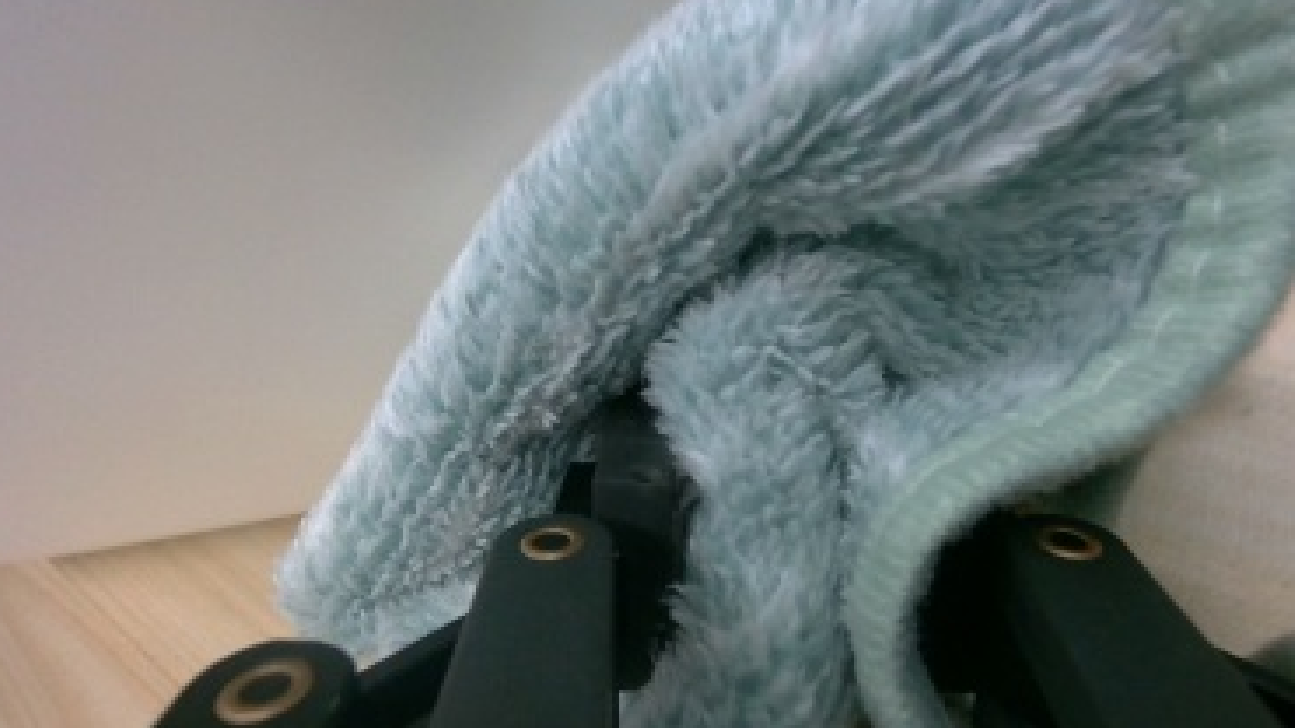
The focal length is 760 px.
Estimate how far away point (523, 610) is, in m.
0.062
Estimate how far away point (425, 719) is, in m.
0.066
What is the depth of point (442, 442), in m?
0.084
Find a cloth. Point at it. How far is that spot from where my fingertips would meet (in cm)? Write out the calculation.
Where the fingertips would meet: pixel (755, 414), depth ≈ 11.2 cm
Cloth: pixel (901, 215), depth ≈ 6.9 cm
Forward = object depth - fingertip depth = 6.9 - 11.2 = -4.3 cm
Right of the fingertips ≈ 1.0 cm
Down from the fingertips ≈ -2.1 cm
Distance = √(forward² + right² + down²) = √((-4.3)² + 1.0² + (-2.1)²) = 4.9 cm
